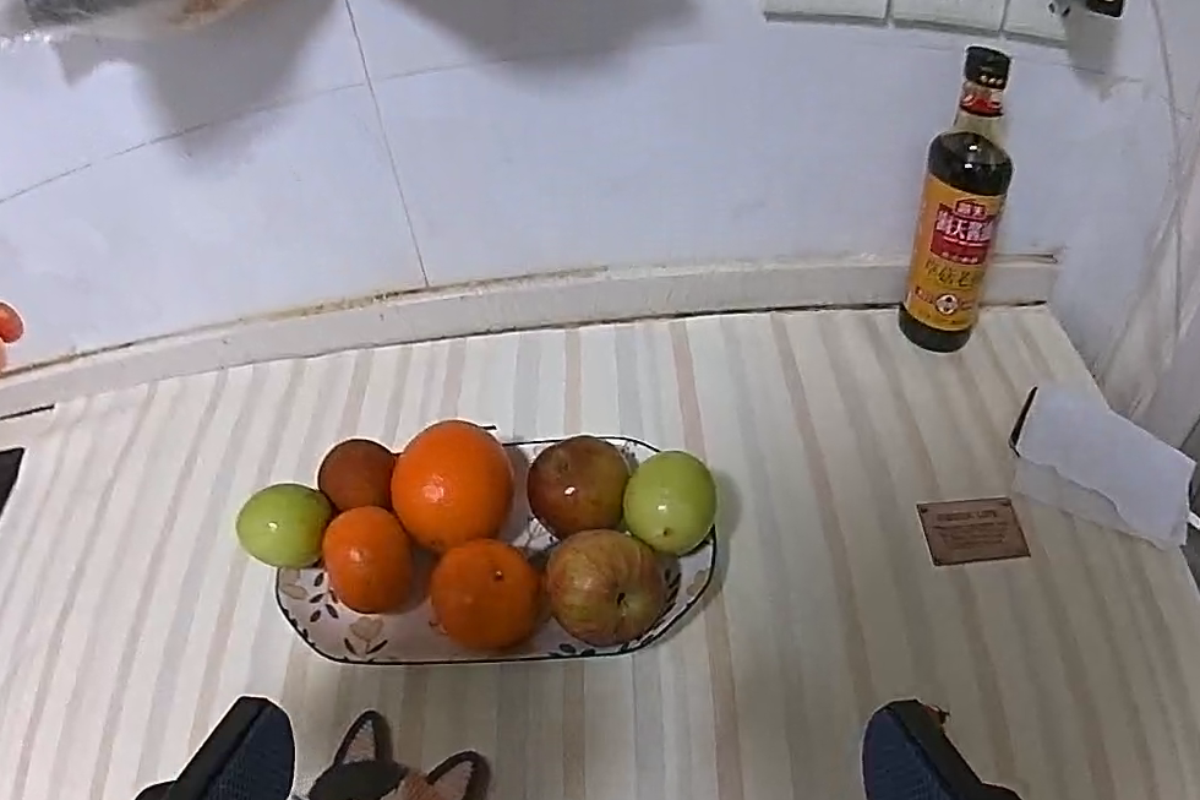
[request] In the camera image, which way does the gripper travel when it goes straight from the orange near 454,474 over to the round green apple near 672,490: left or right?
[reply] Right
[request] If a bug swapped left and right in a detector, which object would it wrongly call the right one, the round green apple near 672,490 or the orange near 454,474?
[reply] The orange
